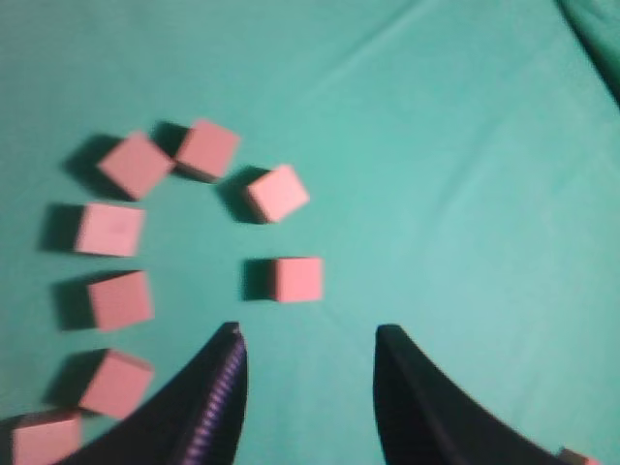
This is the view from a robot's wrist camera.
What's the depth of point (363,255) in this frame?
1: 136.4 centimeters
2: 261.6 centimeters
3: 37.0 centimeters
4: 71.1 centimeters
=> 3
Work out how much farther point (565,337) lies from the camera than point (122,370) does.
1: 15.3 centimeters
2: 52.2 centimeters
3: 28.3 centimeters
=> 1
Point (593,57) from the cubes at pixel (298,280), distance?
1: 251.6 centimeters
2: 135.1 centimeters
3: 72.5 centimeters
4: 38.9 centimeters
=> 4
